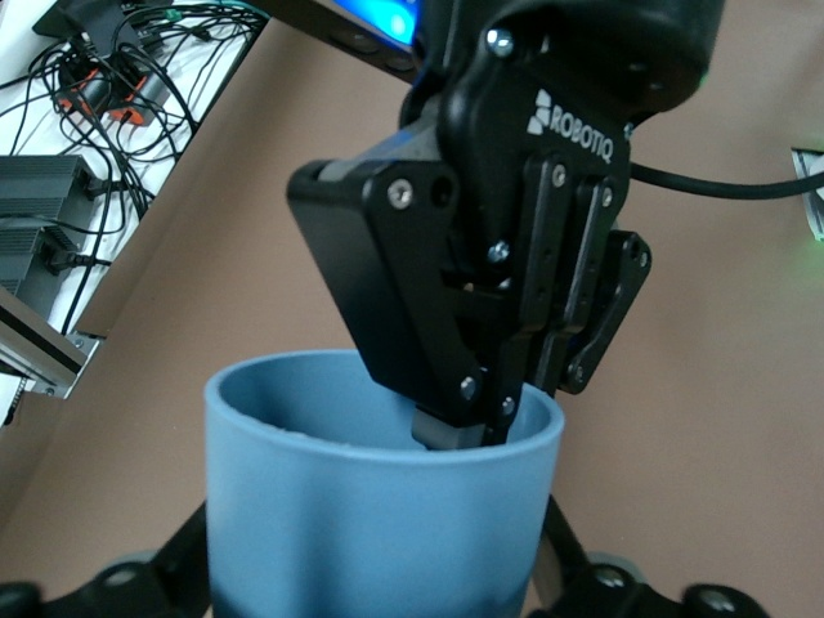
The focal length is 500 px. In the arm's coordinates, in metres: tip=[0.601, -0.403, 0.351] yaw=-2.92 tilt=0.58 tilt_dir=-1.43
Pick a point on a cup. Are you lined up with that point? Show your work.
Cup: at (375, 516)
Going straight down, the gripper lands at: (384, 503)
Offset right in the image ~ -0.001 m
Offset up in the image ~ -0.012 m
Image right, in the arm's axes = (cos(yaw), sin(yaw)) = (cos(-2.92), sin(-2.92)) = (-0.976, -0.220)
Image up, in the arm's axes = (-sin(yaw), cos(yaw)) = (0.220, -0.976)
Move = offset right * image right + offset up * image up = -0.001 * (-0.976, -0.220) + (-0.012) * (0.220, -0.976) = (-0.002, 0.012) m
New position = tip + move = (0.601, -0.403) + (-0.002, 0.012) = (0.599, -0.391) m
Distance to move = sqrt((-0.002)**2 + 0.012**2) = 0.012 m
Lined up (within 0.02 m)? 0.012 < 0.02, so yes
